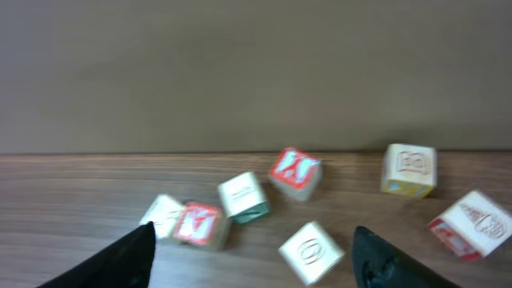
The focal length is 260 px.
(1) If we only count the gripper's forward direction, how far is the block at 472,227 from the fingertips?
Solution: 5.5 centimeters.
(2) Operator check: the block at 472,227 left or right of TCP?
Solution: Right.
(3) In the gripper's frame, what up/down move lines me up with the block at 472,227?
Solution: 4.5 centimeters down.
